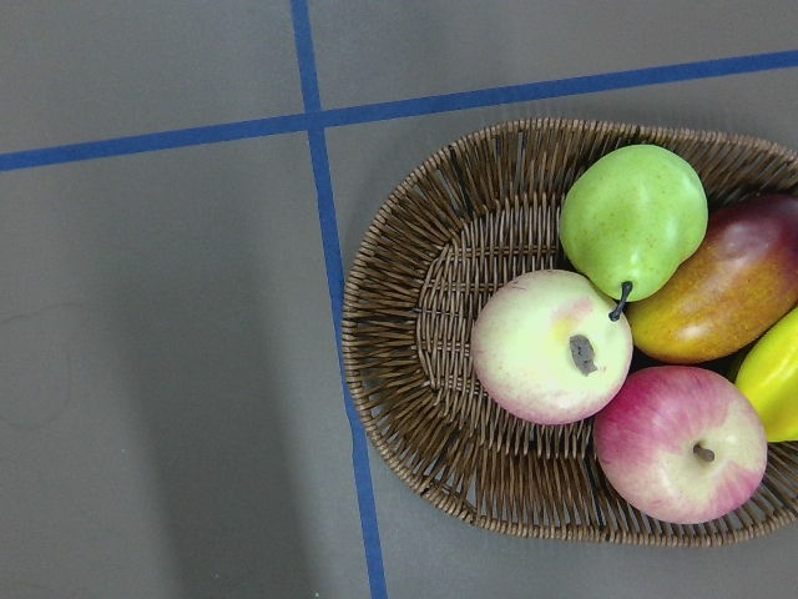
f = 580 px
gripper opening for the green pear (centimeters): 8
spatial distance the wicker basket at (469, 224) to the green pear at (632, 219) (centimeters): 10
